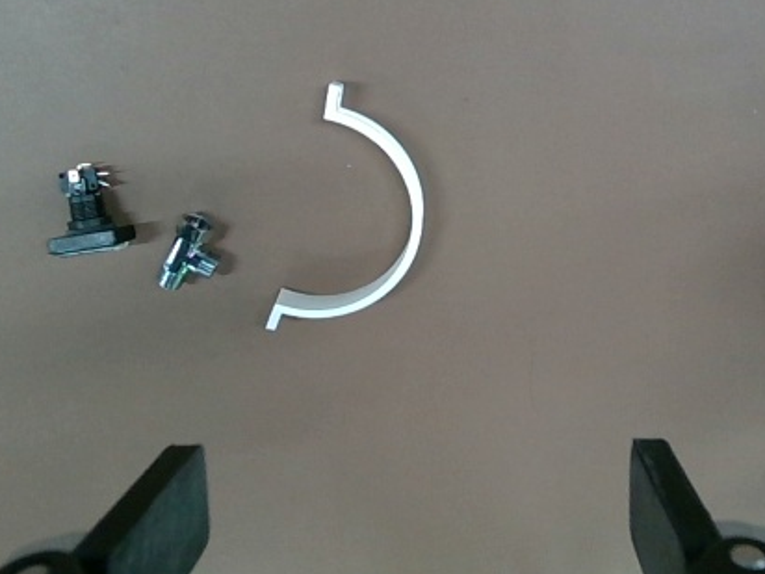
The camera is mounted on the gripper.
Operator: Robot, how far are your fingertips from the white curved clip?
Robot: 0.40 metres
